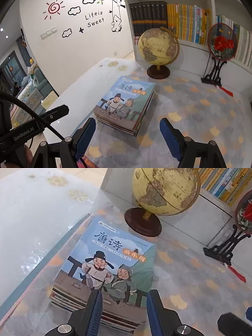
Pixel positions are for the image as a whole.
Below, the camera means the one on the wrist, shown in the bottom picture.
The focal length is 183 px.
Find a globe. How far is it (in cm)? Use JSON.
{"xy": [165, 185], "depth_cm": 43.4}
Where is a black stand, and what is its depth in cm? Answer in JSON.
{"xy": [225, 248], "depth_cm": 65.6}
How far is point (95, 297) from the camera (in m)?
0.111
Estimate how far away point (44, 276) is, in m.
0.343
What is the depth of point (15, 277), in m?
0.320
